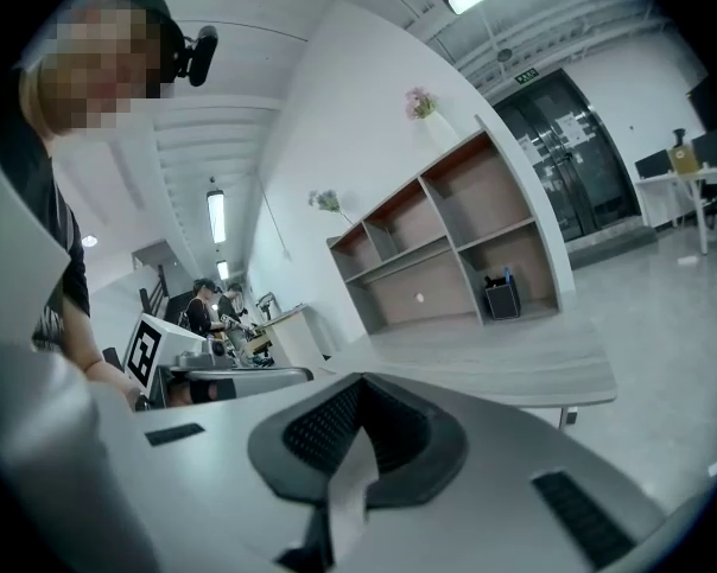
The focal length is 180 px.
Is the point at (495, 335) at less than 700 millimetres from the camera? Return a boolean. True
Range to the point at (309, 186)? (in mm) 1057 millimetres from the camera.
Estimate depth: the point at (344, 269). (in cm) The depth is 89 centimetres.
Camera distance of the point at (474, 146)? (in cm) Close to 35 centimetres.
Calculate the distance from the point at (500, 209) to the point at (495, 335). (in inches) About 14 inches.
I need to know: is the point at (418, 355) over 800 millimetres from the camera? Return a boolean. False
